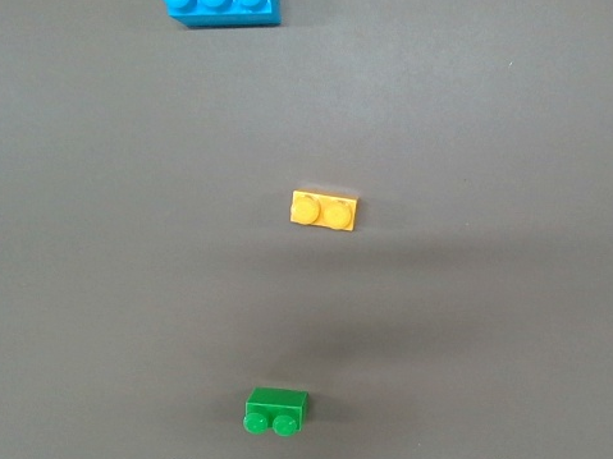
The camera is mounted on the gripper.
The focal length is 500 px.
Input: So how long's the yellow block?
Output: 62 mm.
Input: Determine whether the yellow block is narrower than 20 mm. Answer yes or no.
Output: No.
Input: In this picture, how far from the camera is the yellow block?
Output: 481 mm.
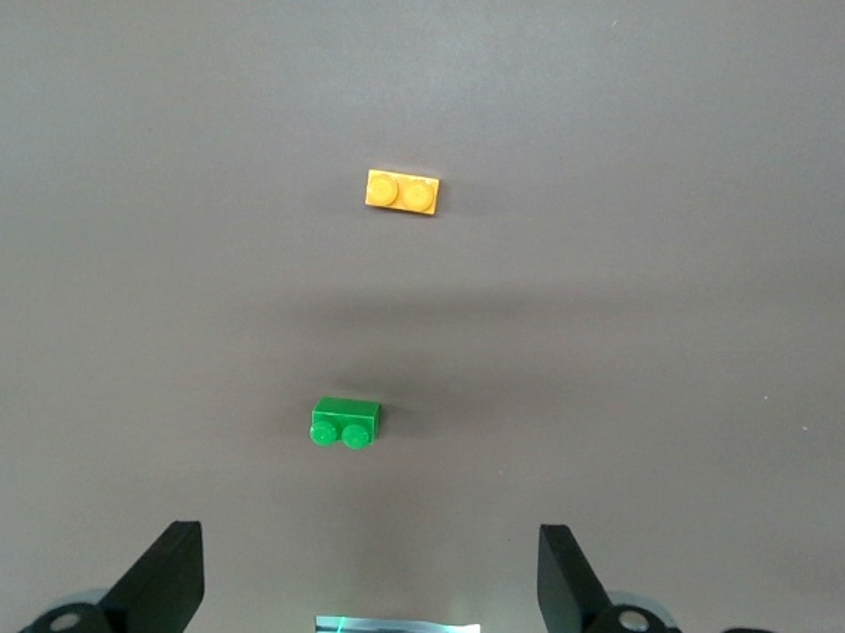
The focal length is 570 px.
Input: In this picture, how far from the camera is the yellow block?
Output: 497 mm.
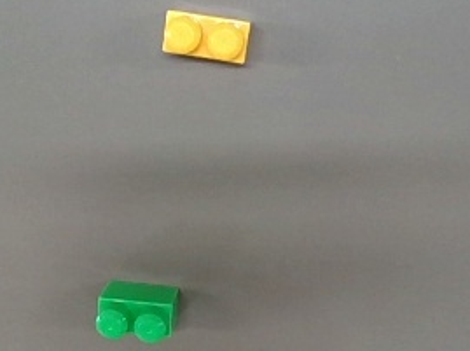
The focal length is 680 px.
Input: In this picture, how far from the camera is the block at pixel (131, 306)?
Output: 562 mm.
